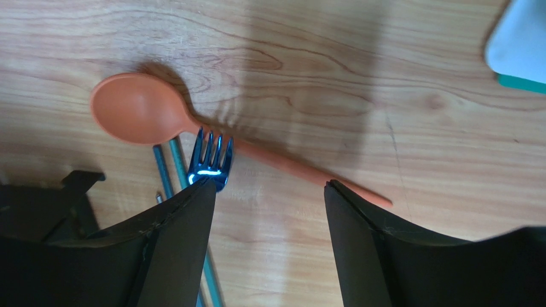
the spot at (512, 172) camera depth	15.9 cm.
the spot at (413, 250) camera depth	5.7 cm.
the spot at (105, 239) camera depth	6.9 cm.
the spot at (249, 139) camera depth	15.6 cm.
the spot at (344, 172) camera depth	16.5 cm.
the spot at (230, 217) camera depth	18.9 cm.
